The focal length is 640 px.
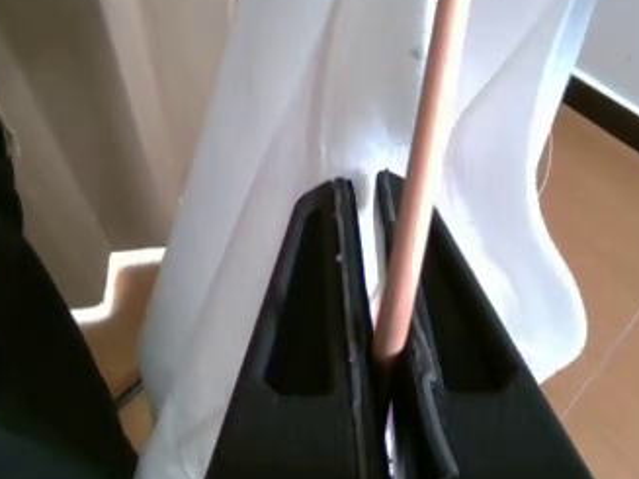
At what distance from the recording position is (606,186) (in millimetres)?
1524

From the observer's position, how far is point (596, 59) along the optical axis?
4.984 ft

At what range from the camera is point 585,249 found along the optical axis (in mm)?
1422

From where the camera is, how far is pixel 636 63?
4.763 feet

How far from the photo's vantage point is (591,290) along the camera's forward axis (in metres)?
1.361

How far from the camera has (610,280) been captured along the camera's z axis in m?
1.376

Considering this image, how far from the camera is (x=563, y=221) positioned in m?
1.463

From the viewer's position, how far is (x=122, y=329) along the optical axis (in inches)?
49.63

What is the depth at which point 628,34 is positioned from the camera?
1.422 m
